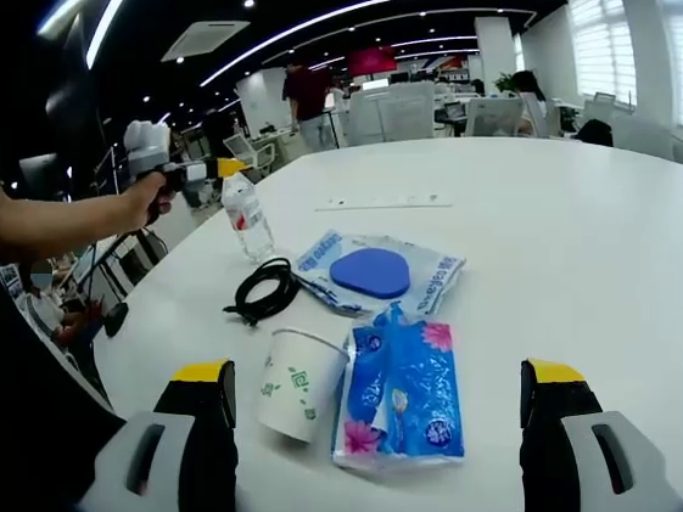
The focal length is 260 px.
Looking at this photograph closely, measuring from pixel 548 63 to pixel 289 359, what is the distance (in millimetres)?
4988

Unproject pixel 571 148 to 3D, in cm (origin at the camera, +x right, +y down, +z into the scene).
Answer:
(80.0, -38.1, 56.7)

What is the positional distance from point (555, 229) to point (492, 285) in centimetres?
17.9

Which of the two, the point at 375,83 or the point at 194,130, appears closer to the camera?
the point at 375,83

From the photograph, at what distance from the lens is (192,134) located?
4655 millimetres

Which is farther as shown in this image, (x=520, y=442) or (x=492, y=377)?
(x=492, y=377)

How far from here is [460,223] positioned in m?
0.382

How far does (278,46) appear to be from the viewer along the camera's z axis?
372.0 cm

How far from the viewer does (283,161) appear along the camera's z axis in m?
3.433

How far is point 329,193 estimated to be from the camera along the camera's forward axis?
25.24 inches

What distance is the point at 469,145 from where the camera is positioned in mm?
748

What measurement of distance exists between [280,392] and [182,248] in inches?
25.98

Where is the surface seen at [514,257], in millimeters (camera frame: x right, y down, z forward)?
(228, 3, 285)

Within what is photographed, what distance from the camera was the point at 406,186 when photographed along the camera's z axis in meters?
0.555

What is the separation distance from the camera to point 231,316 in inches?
13.75

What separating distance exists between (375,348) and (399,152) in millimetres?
764

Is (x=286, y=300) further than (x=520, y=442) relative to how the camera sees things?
Yes

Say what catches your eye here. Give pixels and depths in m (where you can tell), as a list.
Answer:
- tipped paper cup [294, 383]: 0.176 m
- blue tissue pack [402, 384]: 0.177 m
- coiled black cable [263, 290]
- table [594, 232]
- blue disc [379, 274]: 0.319 m
- thin white strip [381, 204]: 0.506 m
